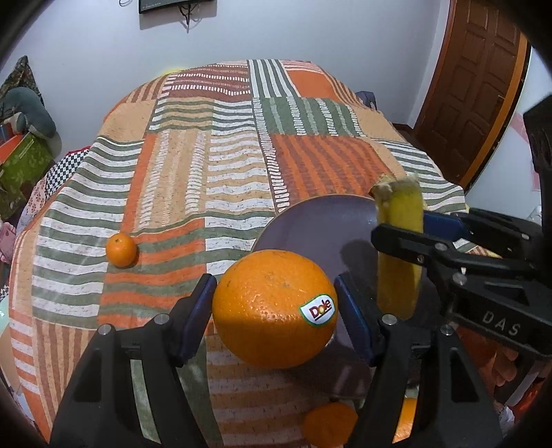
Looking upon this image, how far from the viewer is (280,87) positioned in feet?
1.399

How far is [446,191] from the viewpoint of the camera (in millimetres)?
286

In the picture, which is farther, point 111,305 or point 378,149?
point 378,149

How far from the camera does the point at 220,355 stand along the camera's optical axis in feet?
0.432

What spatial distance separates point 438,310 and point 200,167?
0.315m

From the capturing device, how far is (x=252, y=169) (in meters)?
0.260

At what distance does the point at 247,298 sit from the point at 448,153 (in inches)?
85.01

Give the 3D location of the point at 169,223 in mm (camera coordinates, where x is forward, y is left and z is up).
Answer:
(208, 115, -1)

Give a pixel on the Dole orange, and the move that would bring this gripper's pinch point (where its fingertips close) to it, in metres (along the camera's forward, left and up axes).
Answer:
[274,308], offset (-0.048, 0.001, -0.001)

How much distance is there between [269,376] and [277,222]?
0.444ft

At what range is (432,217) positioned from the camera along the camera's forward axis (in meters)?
0.122

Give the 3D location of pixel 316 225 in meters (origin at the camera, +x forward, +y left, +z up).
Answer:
(0.205, -0.039, -0.004)

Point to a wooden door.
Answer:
(483, 79)

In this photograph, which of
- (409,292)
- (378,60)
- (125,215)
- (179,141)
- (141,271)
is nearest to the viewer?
(409,292)

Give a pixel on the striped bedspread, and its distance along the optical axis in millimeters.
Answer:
(214,155), 277 millimeters

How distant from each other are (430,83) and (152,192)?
7.527 ft

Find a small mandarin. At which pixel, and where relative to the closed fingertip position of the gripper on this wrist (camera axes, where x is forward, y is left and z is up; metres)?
(121, 249), offset (0.032, 0.150, 0.009)

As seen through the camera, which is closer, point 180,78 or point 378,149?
point 378,149

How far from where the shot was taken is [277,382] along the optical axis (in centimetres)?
11.8

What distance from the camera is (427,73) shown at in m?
1.236

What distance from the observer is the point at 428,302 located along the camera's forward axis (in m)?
0.152
